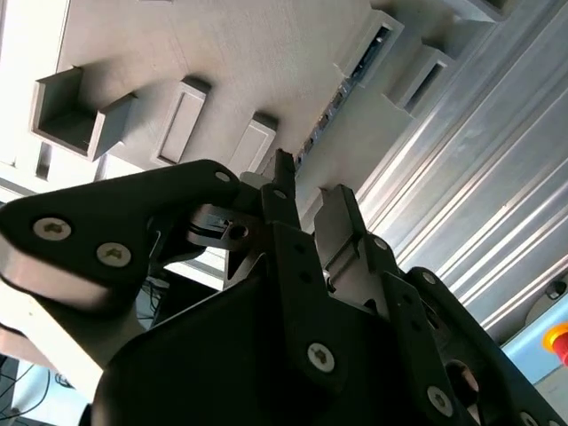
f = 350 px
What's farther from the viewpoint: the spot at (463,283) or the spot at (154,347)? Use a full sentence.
Out of the spot at (463,283) and the spot at (154,347), the one further from the camera is the spot at (463,283).

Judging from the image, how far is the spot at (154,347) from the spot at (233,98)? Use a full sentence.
Between the spot at (154,347) and the spot at (233,98), the distance is 18.3 centimeters.

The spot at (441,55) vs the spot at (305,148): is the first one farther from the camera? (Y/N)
N.

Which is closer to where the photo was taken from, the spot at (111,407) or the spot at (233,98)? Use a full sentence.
Out of the spot at (111,407) and the spot at (233,98), closest to the camera is the spot at (111,407).

